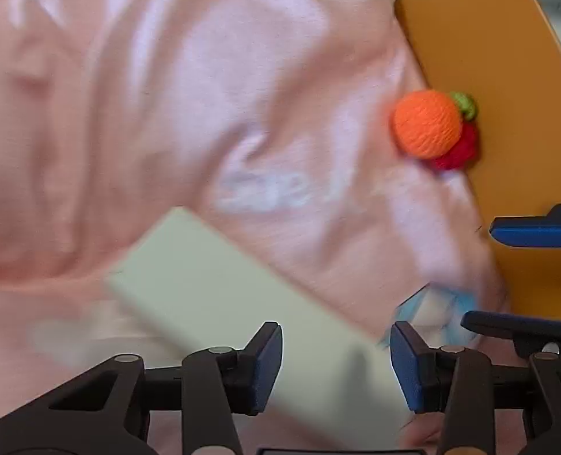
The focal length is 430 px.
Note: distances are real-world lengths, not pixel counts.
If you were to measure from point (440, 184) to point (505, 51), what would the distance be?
3.69 inches

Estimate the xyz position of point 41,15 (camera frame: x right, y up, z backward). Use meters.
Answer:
(-0.148, 0.124, -0.206)

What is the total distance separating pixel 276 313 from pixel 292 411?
0.150 feet

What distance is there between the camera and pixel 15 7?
202 millimetres

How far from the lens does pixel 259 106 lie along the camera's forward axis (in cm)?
21.7

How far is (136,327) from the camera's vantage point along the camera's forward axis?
0.645ft

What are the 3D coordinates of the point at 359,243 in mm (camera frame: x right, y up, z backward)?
(43, -9, -230)

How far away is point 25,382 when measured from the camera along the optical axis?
123 mm

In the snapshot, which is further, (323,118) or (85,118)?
(323,118)

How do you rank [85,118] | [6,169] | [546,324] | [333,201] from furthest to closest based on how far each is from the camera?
[333,201] → [85,118] → [6,169] → [546,324]

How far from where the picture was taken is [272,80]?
220mm

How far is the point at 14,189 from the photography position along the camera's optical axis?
0.548 ft

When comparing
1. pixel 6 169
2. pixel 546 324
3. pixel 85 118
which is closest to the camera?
pixel 546 324

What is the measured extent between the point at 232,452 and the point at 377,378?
0.472 feet

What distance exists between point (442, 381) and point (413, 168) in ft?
0.576

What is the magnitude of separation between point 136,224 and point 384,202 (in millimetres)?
137

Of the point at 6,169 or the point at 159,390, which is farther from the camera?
the point at 6,169

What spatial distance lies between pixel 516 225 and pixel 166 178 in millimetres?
167

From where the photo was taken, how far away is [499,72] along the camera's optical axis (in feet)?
0.680

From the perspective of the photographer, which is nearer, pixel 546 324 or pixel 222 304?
pixel 546 324

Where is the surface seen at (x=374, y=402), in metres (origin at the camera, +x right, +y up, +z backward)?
(0.041, -0.081, -0.184)

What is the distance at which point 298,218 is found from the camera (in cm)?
22.4

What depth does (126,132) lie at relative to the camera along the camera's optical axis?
20.7 centimetres
